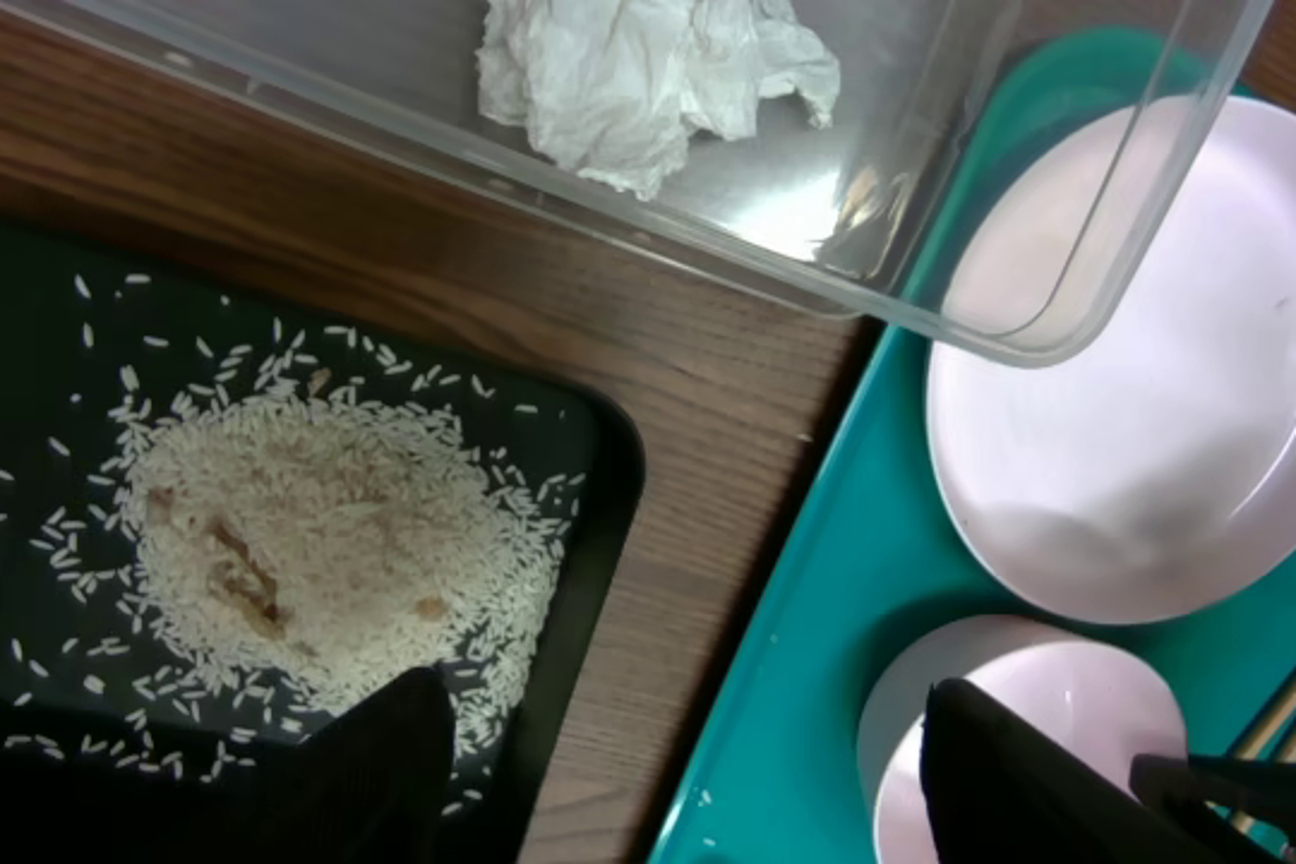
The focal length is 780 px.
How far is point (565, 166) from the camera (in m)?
0.193
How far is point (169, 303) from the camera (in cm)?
22.6
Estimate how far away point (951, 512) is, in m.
0.274
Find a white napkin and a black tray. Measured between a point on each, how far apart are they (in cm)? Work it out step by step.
White napkin: pixel (610, 73), depth ≈ 20.0 cm
Black tray: pixel (3, 267), depth ≈ 21.6 cm
Gap across the image ≈ 17.8 cm
Depth gap = 21.6 - 20.0 = 1.6 cm
Distance = √(gap across the image² + depth gap²) = √(17.8² + 1.6²) = 17.9 cm
